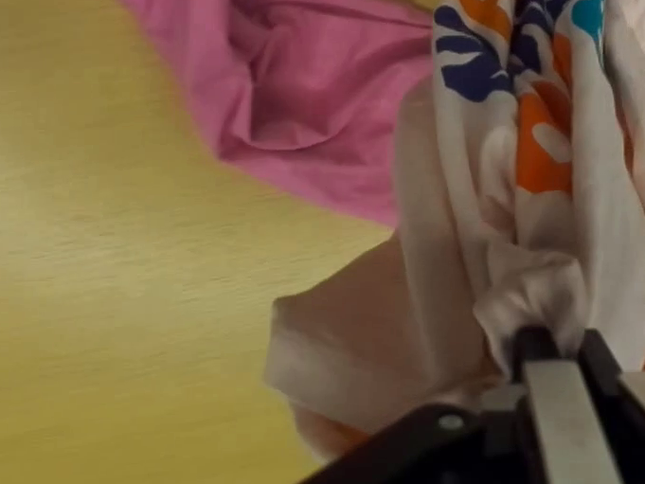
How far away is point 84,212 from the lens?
0.500 meters

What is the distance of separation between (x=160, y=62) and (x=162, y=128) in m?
0.042

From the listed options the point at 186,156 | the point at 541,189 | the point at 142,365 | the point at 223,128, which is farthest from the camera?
the point at 142,365

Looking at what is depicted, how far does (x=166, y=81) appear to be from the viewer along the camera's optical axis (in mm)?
452

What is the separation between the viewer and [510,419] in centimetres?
12.2

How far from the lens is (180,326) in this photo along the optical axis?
0.548 m

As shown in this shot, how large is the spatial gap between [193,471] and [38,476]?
123 millimetres

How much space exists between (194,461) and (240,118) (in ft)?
1.116

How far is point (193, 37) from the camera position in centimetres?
39.9

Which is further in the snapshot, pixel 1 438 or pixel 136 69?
pixel 1 438

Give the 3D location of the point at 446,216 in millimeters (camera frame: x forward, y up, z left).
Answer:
(170, 6, -31)

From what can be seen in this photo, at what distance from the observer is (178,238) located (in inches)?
20.07

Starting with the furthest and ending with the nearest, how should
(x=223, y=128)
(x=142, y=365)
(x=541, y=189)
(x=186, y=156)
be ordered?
(x=142, y=365), (x=186, y=156), (x=223, y=128), (x=541, y=189)

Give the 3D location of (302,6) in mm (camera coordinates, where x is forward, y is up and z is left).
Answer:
(424, 139, 10)

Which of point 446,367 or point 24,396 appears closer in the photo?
point 446,367

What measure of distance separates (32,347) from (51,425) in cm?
7.8

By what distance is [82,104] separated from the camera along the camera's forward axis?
0.460 meters

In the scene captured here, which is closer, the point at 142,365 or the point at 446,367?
the point at 446,367

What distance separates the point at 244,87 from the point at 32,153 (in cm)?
16.2

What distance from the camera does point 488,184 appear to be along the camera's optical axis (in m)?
0.165

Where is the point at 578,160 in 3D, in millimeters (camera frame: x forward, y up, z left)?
(160, 20, -61)

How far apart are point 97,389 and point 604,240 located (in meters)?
0.498

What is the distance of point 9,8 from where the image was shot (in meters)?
0.431
